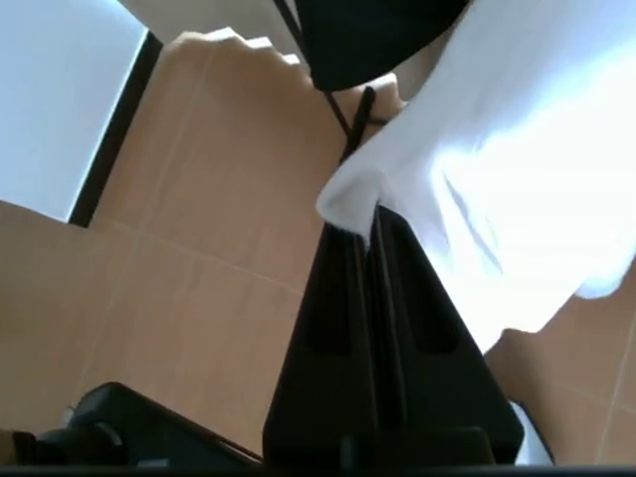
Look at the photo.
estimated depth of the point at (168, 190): 173 centimetres.
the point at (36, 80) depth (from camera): 149 centimetres.
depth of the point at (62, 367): 163 centimetres.
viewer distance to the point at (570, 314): 118 centimetres.
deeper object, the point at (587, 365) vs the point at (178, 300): The point at (178, 300).
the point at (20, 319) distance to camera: 175 centimetres.
